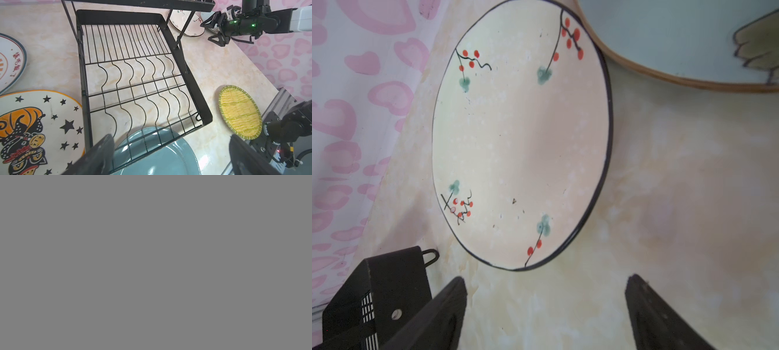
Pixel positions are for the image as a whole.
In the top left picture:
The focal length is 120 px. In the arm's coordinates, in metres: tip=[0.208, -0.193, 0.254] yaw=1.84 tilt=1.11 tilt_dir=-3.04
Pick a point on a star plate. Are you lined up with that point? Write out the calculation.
Star plate: at (38, 132)
Going straight down, the gripper lands at: (136, 156)
Gap right in the image ≈ -0.197 m
Gap up in the image ≈ 0.037 m
Image right, in the arm's axes = (cos(yaw), sin(yaw)) = (cos(1.84), sin(1.84)) = (-0.266, 0.964)
Image up, in the arm's axes = (-sin(yaw), cos(yaw)) = (-0.964, -0.266)
Move = gap right · image right + gap up · image up = -0.197 · (-0.266, 0.964) + 0.037 · (-0.964, -0.266) = (0.017, -0.200) m
Goal = tip + move = (0.208, -0.193) + (0.017, -0.200) = (0.225, -0.393) m
Distance to move = √(0.017² + (-0.200)²) = 0.201 m
Lined up (within 0.02 m)? 0.201 ≥ 0.02, so no
